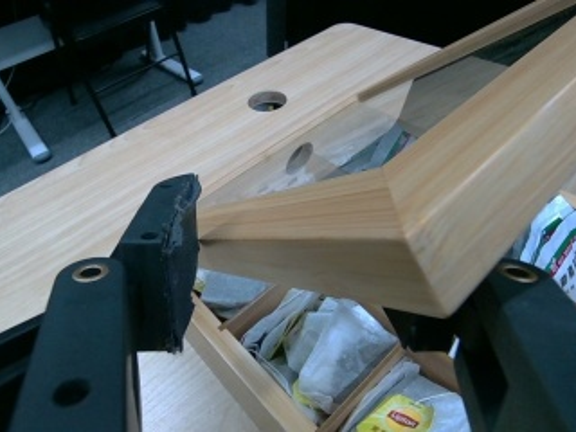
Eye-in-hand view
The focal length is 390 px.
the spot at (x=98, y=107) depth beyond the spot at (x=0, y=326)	48.1 in
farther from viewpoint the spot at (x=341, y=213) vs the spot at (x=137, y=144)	the spot at (x=137, y=144)
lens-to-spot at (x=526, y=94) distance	3.3 in
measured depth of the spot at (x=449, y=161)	2.9 in
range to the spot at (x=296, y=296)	8.7 in
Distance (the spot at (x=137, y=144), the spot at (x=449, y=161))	17.0 in
